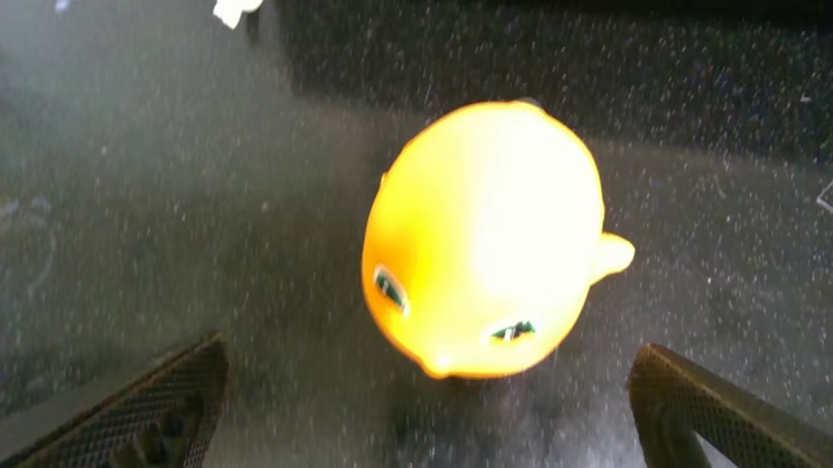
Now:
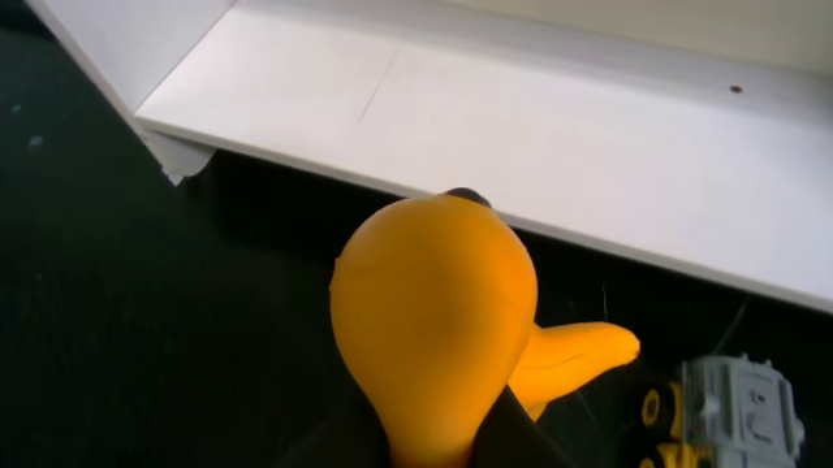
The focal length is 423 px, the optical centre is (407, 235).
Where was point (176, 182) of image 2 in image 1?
[235, 22]
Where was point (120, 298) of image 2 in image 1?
[200, 160]
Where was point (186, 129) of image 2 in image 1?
out of view
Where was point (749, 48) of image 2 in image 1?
out of view
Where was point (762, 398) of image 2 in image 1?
out of view
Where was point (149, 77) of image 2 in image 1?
out of view
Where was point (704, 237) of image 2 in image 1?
out of view
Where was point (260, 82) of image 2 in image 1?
out of view
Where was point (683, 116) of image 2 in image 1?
out of view
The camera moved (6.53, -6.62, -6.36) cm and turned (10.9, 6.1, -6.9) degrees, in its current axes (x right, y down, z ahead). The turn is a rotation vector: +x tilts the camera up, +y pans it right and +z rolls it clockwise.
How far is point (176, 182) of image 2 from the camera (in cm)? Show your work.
Same point in image 1: (235, 22)
Lens distortion: small
Without the rotation = (235, 22) rotated by (-10.9, -6.1, 6.9) degrees = (218, 87)
Disparity in y = 87 - 182 = -95 px
Pixels from centre = 87 - 235 = -148 px
Depth = (focal length × move down - pixels from centre × move ahead) / disparity = (423 × (-6.62) - (-148) × (-6.36)) / (-95) = (-2800.26 - 941.28) / (-95) = -3741.54 / (-95) = 39.4 cm
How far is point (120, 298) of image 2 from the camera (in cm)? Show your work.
Same point in image 1: (200, 160)
Lens distortion: small
Without the rotation = (200, 160) rotated by (-10.9, -6.1, 6.9) degrees = (153, 211)
Disparity in y = 211 - 298 = -87 px
Pixels from centre = 211 - 235 = -24 px
Depth = (focal length × move down - pixels from centre × move ahead) / disparity = (423 × (-6.62) - (-24) × (-6.36)) / (-87) = (-2800.26 - 152.64) / (-87) = -2952.9 / (-87) = 33.9 cm
